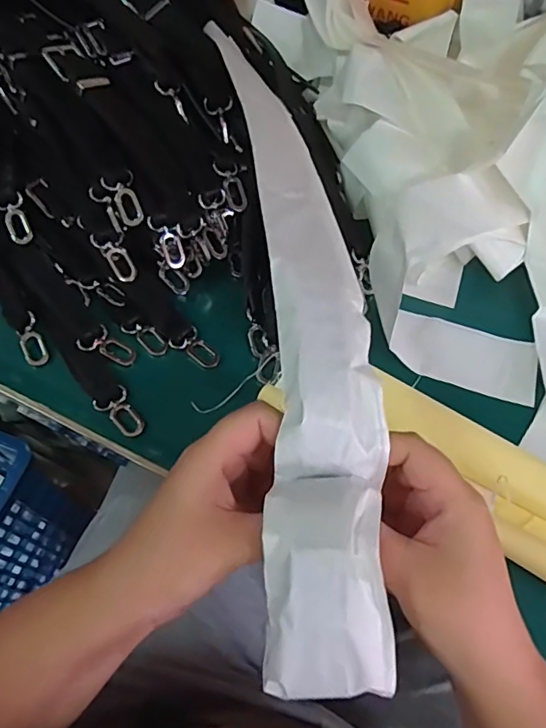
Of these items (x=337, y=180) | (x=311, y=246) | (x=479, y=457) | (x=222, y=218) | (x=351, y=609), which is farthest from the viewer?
(x=337, y=180)

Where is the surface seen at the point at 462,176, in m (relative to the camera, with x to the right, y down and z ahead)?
(0.159, -0.158, 0.441)

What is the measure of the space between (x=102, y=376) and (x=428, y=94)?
375mm

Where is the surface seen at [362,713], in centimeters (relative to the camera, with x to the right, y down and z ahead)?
(7.0, 27.2, 41.0)

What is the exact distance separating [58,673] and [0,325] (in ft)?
0.899

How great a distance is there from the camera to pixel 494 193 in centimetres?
45.7

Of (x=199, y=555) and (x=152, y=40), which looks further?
(x=152, y=40)

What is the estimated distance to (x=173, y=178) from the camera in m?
0.416

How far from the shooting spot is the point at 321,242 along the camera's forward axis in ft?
1.012

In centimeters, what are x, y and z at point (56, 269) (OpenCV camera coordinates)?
(-17.8, -7.8, 43.5)

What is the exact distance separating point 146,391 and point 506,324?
309 mm

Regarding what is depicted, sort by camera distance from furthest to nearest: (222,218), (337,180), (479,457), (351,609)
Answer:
(337,180), (222,218), (479,457), (351,609)

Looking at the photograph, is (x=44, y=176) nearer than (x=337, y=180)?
Yes

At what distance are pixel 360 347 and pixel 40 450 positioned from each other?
963 mm

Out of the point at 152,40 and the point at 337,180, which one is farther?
the point at 337,180

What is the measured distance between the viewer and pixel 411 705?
0.401 meters

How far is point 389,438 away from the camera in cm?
26.4

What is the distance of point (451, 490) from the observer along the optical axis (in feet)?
0.830

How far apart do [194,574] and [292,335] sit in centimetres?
12.2

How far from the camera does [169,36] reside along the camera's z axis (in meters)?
0.447

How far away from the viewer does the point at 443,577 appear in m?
0.242

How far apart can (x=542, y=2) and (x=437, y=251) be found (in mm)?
408

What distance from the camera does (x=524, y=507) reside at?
38.5cm
